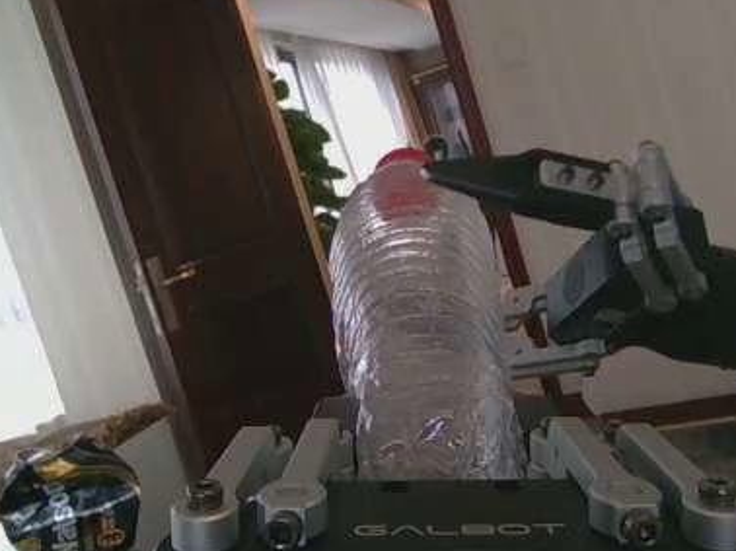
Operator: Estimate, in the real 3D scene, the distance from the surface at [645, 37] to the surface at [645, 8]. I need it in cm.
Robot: Straight line: 9.0 cm.
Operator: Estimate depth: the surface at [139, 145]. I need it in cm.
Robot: Its depth is about 241.1 cm.
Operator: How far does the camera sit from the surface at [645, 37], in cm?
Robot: I'd say 236.6 cm.
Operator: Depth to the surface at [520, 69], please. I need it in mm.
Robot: 2543 mm or so.
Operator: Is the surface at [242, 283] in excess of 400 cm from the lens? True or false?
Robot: false
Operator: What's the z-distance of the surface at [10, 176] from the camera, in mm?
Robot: Somewhere near 2490 mm.
